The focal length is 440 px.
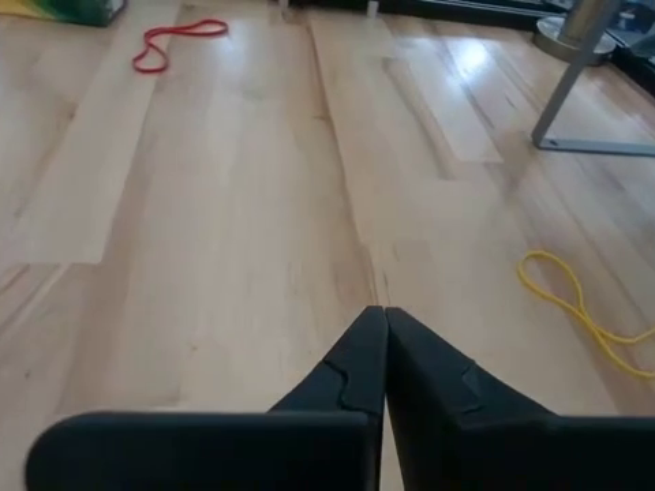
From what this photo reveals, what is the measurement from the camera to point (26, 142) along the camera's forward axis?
29.1 cm

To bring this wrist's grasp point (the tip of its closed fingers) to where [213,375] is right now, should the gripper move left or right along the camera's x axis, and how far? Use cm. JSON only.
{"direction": "left", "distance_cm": 6.5}

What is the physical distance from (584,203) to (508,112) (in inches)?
5.11

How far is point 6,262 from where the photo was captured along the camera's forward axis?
22.4 centimetres

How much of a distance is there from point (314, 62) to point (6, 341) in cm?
34.1

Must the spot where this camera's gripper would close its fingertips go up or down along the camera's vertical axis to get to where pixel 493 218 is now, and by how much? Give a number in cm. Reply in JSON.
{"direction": "up", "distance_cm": 3.7}

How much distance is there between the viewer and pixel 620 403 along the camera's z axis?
8.21 inches

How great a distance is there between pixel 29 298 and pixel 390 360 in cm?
19.8

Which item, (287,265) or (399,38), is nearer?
(287,265)

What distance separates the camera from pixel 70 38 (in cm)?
39.3

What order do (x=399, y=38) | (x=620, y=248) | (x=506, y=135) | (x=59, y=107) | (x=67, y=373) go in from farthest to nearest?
(x=399, y=38) > (x=506, y=135) > (x=59, y=107) > (x=620, y=248) > (x=67, y=373)

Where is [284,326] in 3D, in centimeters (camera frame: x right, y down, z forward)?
(-2.1, 4.0, 21.7)

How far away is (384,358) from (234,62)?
388 millimetres

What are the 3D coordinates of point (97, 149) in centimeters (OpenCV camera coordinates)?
(-14.9, -6.3, 29.4)

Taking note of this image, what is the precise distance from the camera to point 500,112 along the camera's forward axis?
407mm

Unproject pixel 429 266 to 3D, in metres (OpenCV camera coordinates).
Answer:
(0.060, 0.012, 0.258)

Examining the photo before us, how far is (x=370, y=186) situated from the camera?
0.304 m

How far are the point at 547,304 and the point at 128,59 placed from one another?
14.86 inches

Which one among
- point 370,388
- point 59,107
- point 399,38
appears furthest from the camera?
point 399,38

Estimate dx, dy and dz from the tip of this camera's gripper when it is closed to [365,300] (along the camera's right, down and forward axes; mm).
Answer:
(4, 10, 126)

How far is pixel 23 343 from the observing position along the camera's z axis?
19.6cm

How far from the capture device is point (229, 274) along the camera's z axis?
236 mm

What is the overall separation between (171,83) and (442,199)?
23.7cm

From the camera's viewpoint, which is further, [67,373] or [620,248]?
[620,248]

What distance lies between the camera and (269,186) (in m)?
0.290

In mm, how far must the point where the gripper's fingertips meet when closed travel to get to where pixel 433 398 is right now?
45

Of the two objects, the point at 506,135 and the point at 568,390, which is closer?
the point at 568,390
